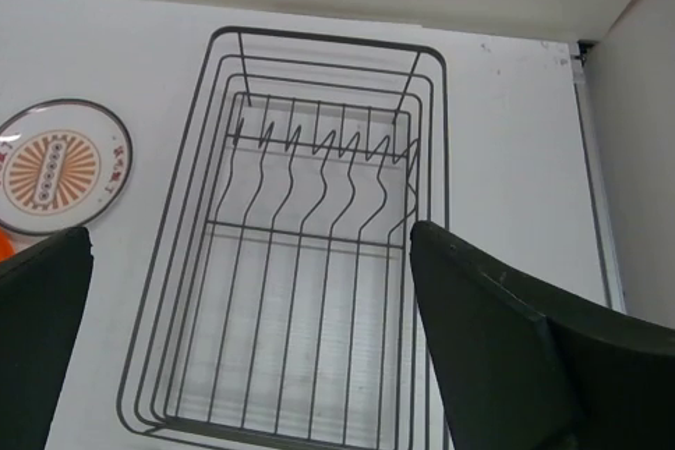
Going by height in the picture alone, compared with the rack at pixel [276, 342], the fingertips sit higher.
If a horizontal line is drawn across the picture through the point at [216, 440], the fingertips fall above it.
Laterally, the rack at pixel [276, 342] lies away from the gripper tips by 0.013 m to the right.
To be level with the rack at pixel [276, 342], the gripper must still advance 0.132 m.
